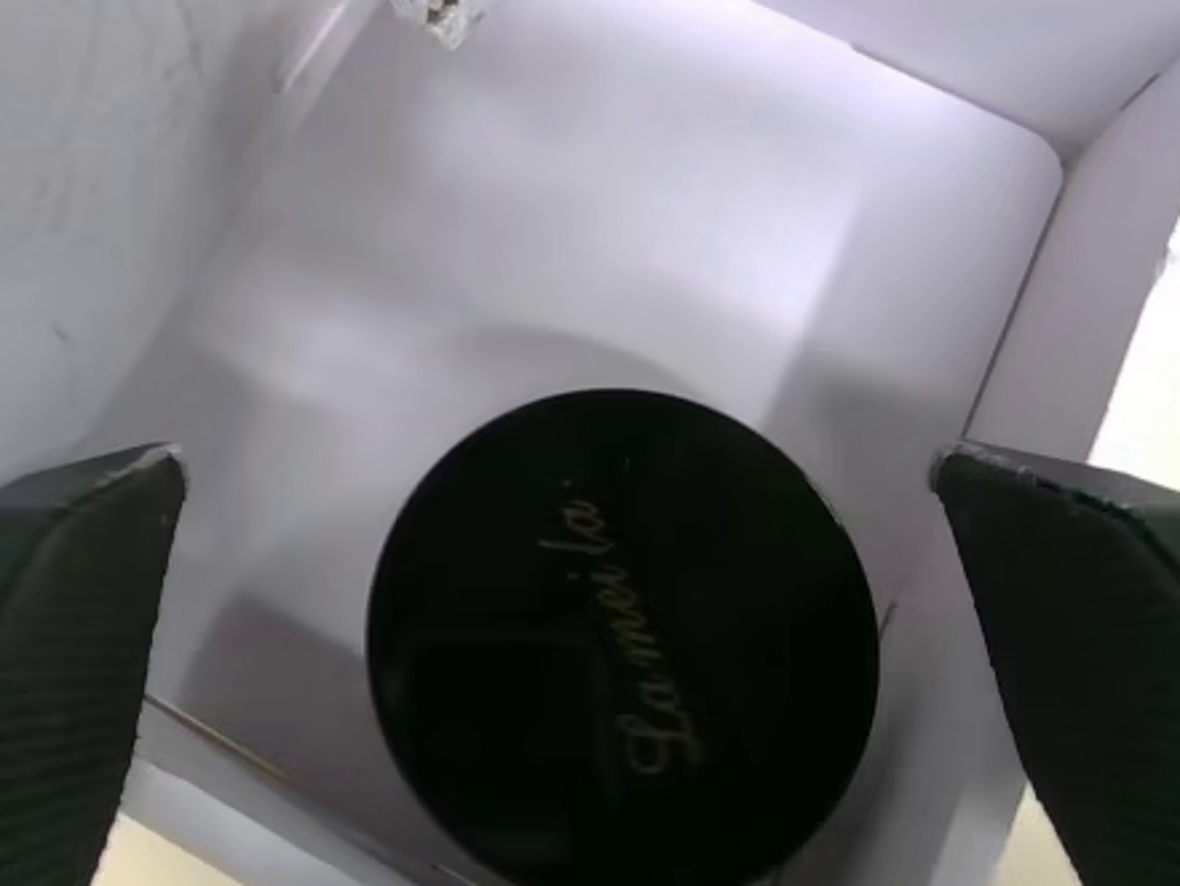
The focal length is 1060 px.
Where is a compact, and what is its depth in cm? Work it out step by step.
Location: (619, 646)
Endpoints: (436, 465), (808, 838)
Size in pixels = sqrt((808 - 436)^2 + (838 - 465)^2) = 527 px
Physical size: about 4.2 cm
Depth = focal length * physical size / size in pixels = 1060 * 4.2 / 527 = 8.4 cm
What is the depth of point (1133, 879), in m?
0.06
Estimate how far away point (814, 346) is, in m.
0.14
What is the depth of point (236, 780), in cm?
8.8
